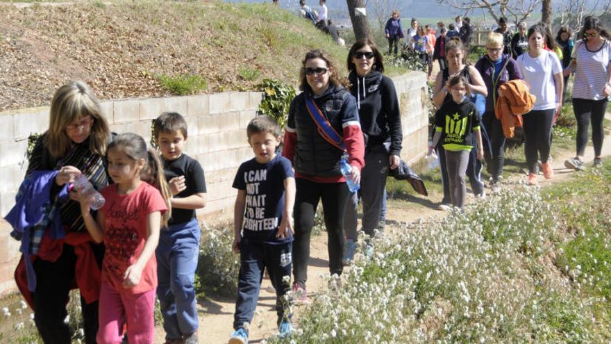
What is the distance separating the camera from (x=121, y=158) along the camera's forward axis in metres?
4.27

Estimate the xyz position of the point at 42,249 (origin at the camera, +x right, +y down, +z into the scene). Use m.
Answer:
(-1.42, 0.42, 4.25)

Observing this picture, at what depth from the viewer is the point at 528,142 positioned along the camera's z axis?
419 inches

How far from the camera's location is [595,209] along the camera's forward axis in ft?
32.9

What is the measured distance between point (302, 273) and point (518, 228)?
318cm

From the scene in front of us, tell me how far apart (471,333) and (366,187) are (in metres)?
1.61

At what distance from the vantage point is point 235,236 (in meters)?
5.38

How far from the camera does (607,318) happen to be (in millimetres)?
8320

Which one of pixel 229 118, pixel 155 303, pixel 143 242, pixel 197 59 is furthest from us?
pixel 197 59

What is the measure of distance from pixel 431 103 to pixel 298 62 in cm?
368

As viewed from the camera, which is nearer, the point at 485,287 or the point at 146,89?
the point at 485,287

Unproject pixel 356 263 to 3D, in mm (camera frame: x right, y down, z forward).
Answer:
(402, 716, 6199)

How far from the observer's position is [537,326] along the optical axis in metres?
6.61

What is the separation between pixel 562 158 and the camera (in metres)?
13.1

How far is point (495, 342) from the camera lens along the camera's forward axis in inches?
243

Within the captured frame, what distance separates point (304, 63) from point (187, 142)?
277 centimetres

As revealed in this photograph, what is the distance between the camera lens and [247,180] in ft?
17.3

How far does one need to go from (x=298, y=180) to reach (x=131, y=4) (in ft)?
21.6

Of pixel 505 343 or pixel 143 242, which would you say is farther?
pixel 505 343

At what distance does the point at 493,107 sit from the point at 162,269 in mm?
5827

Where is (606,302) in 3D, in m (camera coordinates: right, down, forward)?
(3.28, 1.42, 8.57)

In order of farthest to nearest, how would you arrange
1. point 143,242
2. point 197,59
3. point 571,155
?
point 571,155, point 197,59, point 143,242

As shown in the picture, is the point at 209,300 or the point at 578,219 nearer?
the point at 209,300
